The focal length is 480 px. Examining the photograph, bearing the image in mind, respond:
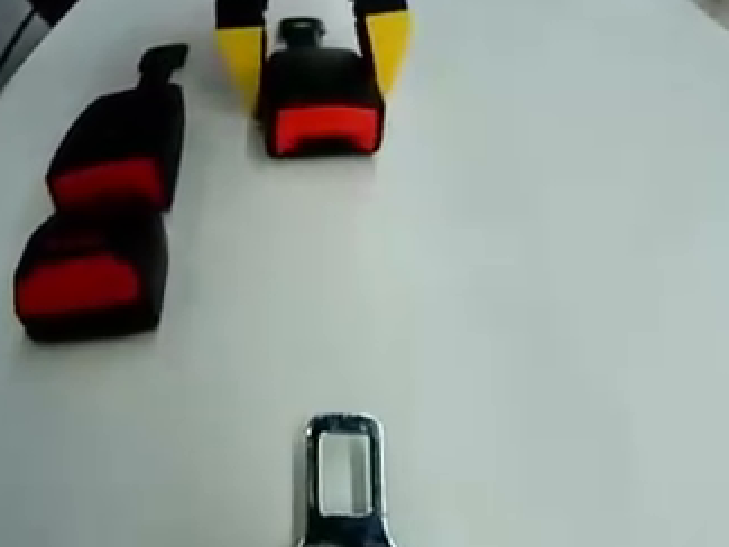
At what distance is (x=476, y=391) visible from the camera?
0.544 feet

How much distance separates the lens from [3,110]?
23.9cm

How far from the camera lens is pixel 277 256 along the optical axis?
187mm

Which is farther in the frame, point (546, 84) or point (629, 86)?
point (629, 86)

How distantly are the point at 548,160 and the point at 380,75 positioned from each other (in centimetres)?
10.5

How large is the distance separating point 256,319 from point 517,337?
0.101 meters

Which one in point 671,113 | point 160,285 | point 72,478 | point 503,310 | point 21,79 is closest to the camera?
point 72,478

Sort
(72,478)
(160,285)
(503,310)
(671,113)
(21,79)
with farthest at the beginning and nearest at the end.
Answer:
(671,113) → (21,79) → (503,310) → (160,285) → (72,478)

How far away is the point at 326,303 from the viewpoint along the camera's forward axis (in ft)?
0.582

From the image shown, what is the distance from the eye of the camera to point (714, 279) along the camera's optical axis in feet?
0.772

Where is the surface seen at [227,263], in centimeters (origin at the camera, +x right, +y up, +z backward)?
(-5.3, 0.5, -18.2)

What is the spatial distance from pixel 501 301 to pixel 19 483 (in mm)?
196

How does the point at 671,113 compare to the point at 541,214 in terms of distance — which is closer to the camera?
the point at 541,214

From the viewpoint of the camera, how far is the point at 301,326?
0.171 m

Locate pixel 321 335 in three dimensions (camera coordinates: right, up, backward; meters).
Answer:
(-0.015, -0.022, -0.169)

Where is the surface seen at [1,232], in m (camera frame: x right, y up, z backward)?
(-0.169, 0.032, -0.181)

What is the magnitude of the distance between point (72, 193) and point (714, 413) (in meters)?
0.299

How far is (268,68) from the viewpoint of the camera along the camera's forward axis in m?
0.222

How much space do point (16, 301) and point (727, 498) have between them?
0.303 m

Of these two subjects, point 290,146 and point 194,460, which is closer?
point 194,460

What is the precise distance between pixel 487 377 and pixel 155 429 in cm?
11.9

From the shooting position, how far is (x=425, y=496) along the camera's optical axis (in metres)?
0.141

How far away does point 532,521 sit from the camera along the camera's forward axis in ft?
0.461
